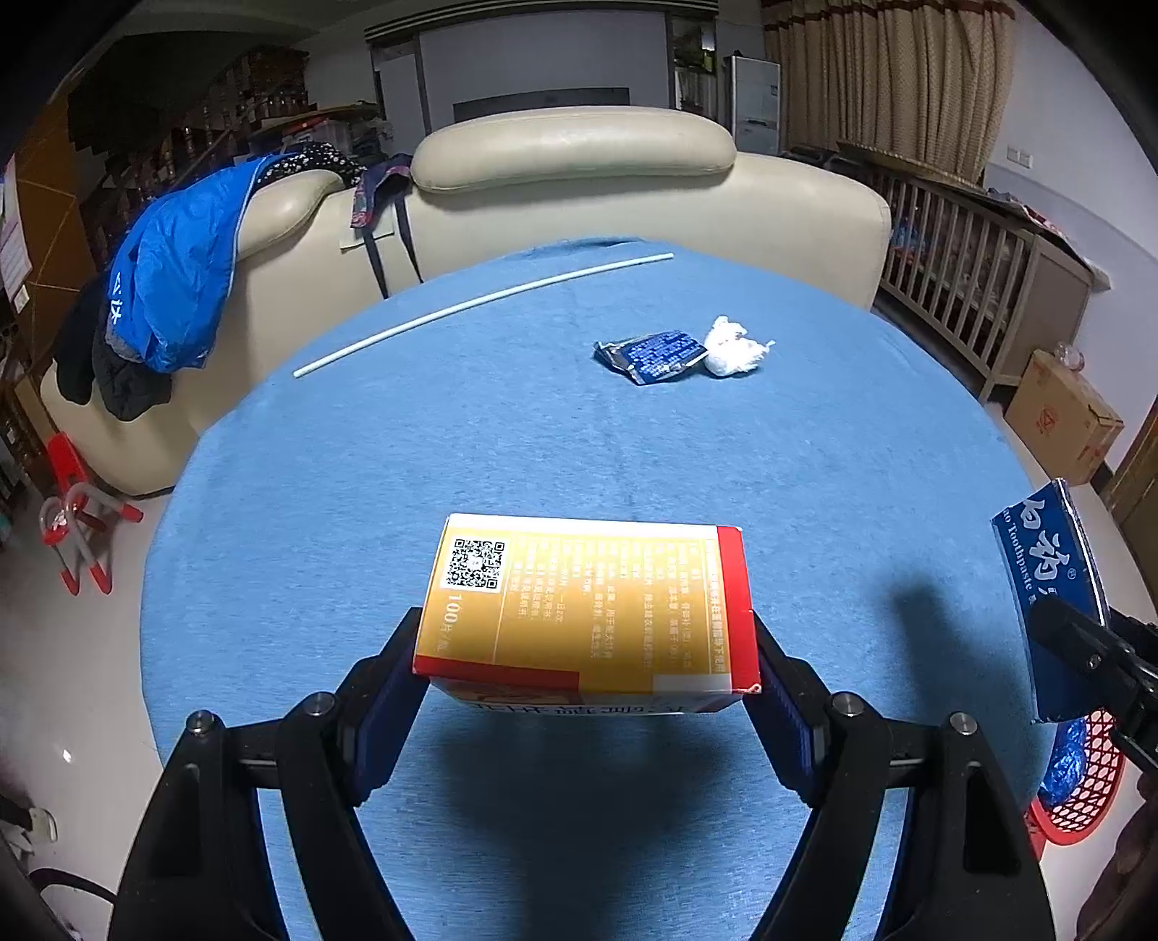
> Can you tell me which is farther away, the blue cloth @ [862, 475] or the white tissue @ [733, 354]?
The white tissue.
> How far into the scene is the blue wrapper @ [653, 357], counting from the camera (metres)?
About 0.357 metres.
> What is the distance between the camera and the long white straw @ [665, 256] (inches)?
About 23.5 inches.
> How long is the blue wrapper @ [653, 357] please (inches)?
About 3.3 inches.
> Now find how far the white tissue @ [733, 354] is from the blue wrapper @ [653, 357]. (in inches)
About 2.7 inches.
